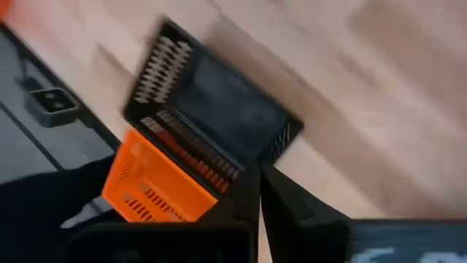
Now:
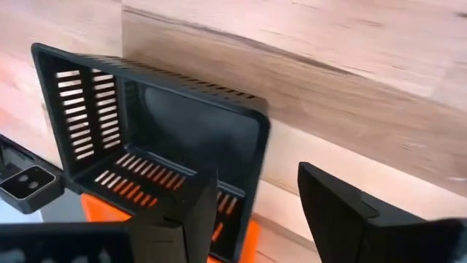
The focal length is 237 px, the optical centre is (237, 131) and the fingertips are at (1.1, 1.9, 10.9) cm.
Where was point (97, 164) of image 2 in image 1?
[146, 110]
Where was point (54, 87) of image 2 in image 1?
[153, 45]
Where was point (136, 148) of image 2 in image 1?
[174, 109]
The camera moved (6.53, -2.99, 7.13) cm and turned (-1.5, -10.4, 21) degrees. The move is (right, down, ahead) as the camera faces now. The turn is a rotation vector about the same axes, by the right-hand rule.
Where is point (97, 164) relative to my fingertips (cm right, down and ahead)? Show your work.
Match in image 1: (146, 110)
Lens distortion: small
Corrected for the turn = (146, 110) rotated by (1.5, 10.4, -21) degrees = (189, 130)
Parallax in x = 189 - 97 = 92 px
Pixels from centre = 189 - 237 = -48 px
Depth = (focal length * move right - pixels from centre * move ahead) / parallax = (237 * 6.53 - (-48) * 7.13) / 92 = (1547.61 - (-342.24)) / 92 = 1889.85 / 92 = 20.5 cm
Right of the camera: about -12.3 cm
Down from the camera: about 2.9 cm
From the fingertips = (right, down, depth) - fingertips = (-12.3, 2.9, 20.5) - (1.1, 1.9, 10.9) = (-13.4, 1.0, 9.6) cm
Would closing now pinch that exact spot? no
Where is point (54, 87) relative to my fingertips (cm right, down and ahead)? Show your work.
Match in image 1: (153, 45)
Lens distortion: small
Corrected for the turn = (153, 45) rotated by (1.5, 10.4, -21) degrees = (173, 70)
Parallax in x = 173 - 54 = 119 px
Pixels from centre = 173 - 237 = -64 px
Depth = (focal length * move right - pixels from centre * move ahead) / parallax = (237 * 6.53 - (-64) * 7.13) / 119 = (1547.61 - (-456.32)) / 119 = 2003.93 / 119 = 16.8 cm
Right of the camera: about -13.2 cm
Down from the camera: about -3.2 cm
From the fingertips = (right, down, depth) - fingertips = (-13.2, -3.2, 16.8) - (1.1, 1.9, 10.9) = (-14.3, -5.1, 5.9) cm
Would closing now pinch that exact spot? no
